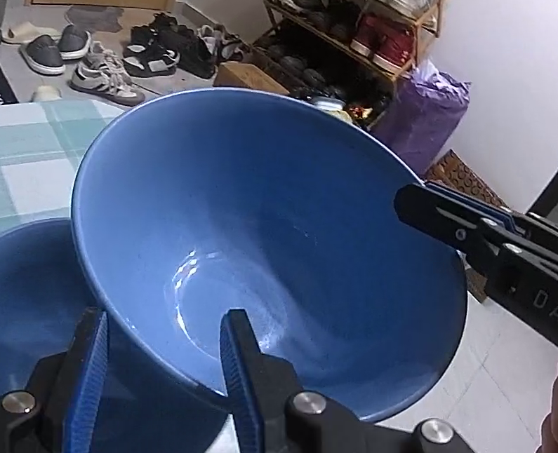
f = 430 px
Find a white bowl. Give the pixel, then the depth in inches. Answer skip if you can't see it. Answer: skip
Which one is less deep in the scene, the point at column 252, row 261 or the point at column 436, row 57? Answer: point at column 252, row 261
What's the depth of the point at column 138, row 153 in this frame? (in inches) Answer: 7.1
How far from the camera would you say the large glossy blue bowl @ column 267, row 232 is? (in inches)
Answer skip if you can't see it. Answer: 9.0
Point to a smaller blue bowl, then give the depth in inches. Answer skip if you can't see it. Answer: column 7, row 323, 8.9 inches
